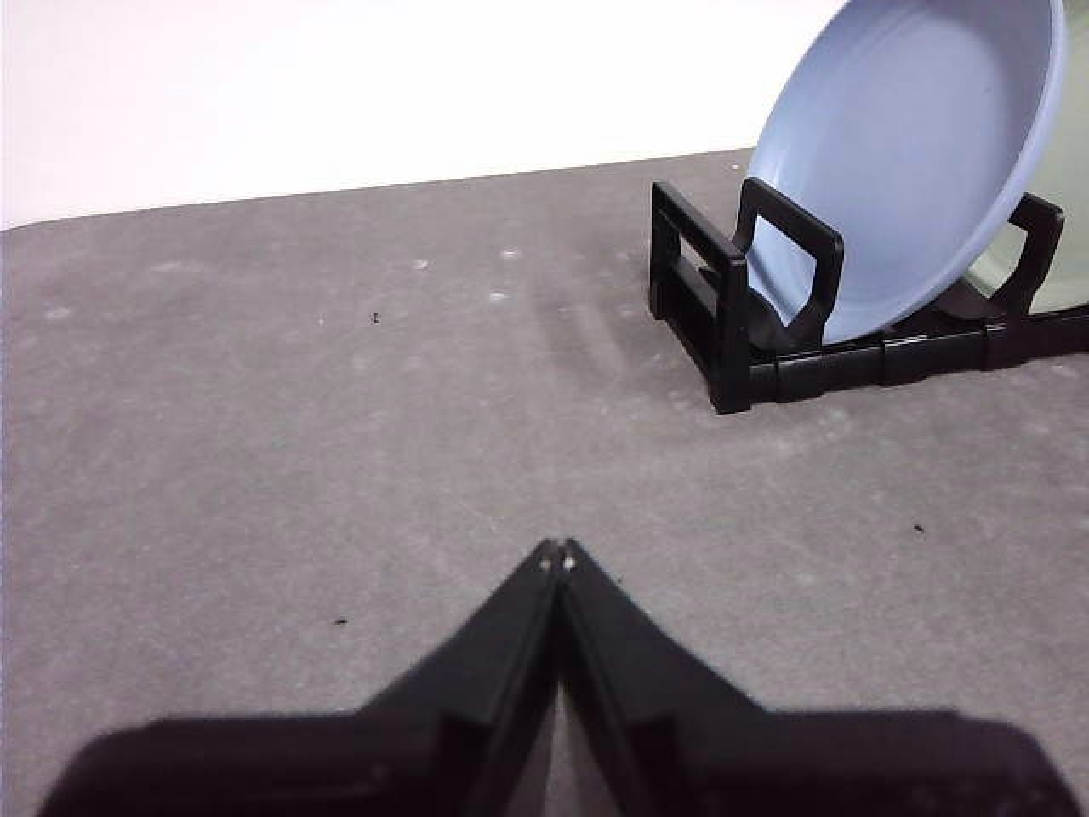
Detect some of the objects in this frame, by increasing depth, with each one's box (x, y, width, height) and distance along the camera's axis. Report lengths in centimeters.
- black dish rack: [648, 177, 441, 237]; 35.8 cm
- light blue plate: [749, 0, 318, 344]; 37.9 cm

